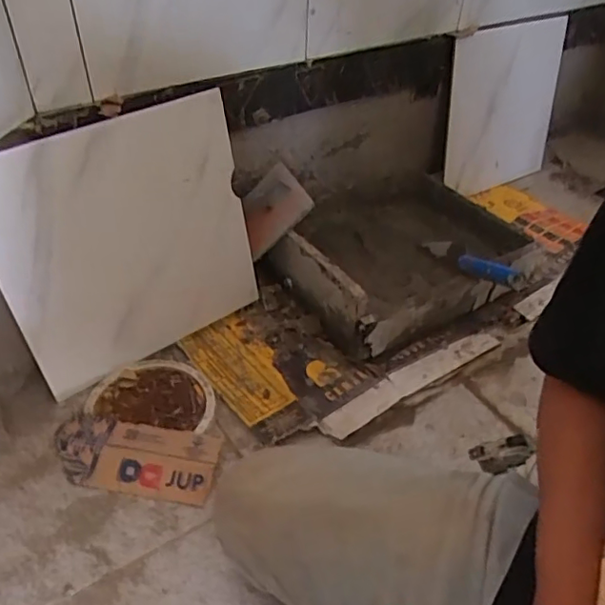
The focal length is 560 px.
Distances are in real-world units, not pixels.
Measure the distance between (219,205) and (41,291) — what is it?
0.308 m

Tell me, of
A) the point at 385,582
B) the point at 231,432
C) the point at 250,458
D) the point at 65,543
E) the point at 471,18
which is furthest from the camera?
the point at 471,18

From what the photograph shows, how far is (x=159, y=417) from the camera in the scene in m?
0.872

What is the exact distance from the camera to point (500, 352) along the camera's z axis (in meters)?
1.016

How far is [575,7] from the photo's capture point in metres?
1.316

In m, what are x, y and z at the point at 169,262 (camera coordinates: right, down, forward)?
(-0.223, -0.067, 0.933)

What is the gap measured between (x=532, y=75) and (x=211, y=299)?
0.982 metres

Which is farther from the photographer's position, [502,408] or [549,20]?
[549,20]

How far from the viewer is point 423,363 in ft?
3.176

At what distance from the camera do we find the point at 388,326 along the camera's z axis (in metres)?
0.940

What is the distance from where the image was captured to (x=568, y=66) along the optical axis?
145.6 cm

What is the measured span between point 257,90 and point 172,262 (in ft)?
1.119

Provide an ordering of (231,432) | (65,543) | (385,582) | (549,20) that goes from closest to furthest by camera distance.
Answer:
(385,582), (65,543), (231,432), (549,20)

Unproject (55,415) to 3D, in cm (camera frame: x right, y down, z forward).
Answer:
(-39.3, 18.1, 89.3)

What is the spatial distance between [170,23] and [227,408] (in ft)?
2.153

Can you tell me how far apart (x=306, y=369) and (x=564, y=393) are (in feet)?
1.903

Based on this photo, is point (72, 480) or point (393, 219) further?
point (393, 219)

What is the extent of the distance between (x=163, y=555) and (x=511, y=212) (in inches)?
43.50

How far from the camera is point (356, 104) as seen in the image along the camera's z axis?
1.169m

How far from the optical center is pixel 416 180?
142.0 cm

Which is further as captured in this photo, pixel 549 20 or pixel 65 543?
pixel 549 20

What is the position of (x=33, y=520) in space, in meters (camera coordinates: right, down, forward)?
(-0.365, 0.296, 0.763)

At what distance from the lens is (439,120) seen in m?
1.326
